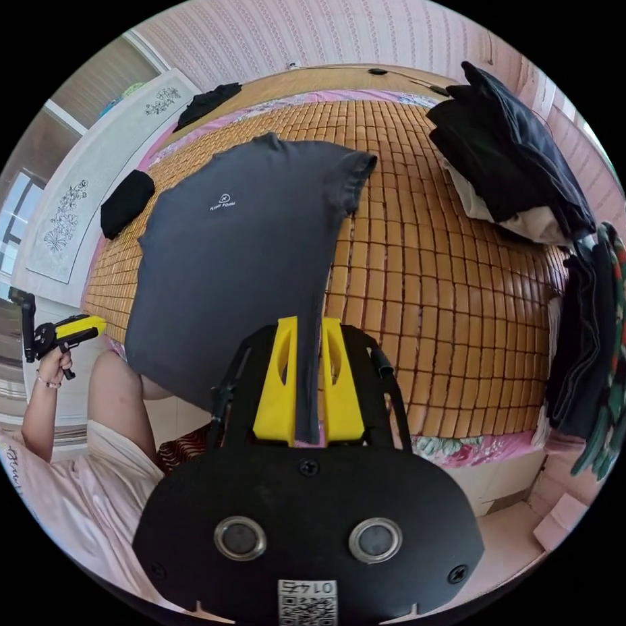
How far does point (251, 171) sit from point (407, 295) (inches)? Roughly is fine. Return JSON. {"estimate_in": 15}
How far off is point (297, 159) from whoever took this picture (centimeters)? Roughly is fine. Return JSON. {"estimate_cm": 29}
